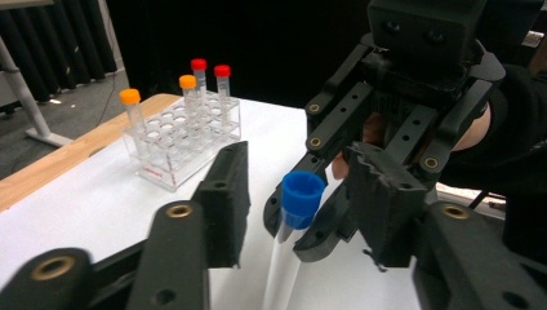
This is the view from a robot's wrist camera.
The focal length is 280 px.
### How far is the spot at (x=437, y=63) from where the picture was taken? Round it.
14 cm

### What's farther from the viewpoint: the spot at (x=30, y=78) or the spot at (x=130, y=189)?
the spot at (x=30, y=78)

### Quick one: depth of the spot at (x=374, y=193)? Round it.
8 cm

